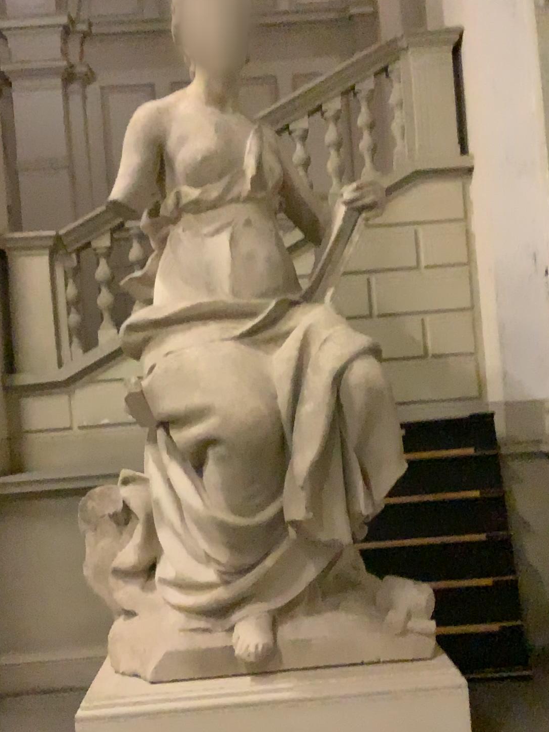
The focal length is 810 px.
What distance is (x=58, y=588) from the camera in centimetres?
493

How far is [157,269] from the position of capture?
3.69 m

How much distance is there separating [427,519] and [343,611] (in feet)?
4.57

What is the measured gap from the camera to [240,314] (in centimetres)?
352

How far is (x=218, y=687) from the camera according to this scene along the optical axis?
130 inches

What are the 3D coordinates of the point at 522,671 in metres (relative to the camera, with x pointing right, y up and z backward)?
(1.39, -1.72, -4.53)

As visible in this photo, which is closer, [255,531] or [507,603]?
[255,531]

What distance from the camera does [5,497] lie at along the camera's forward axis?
4.90 m

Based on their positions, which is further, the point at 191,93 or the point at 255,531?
the point at 191,93

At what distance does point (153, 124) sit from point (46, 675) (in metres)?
3.23

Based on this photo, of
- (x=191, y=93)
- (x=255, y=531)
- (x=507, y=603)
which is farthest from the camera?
(x=507, y=603)

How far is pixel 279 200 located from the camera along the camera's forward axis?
409cm

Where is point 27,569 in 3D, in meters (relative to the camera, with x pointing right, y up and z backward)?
(-1.50, -1.24, -4.92)

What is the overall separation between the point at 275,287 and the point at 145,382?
2.48 ft

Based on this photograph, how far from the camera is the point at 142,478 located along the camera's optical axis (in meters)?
3.72

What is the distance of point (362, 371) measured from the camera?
10.5ft

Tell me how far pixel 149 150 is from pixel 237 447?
1.48 meters

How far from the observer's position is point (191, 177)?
145 inches

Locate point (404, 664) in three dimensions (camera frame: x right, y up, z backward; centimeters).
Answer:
(55, -126, -340)

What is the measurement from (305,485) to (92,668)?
2455mm

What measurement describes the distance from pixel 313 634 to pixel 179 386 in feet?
3.92

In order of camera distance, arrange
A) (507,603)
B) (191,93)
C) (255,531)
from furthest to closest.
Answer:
(507,603)
(191,93)
(255,531)
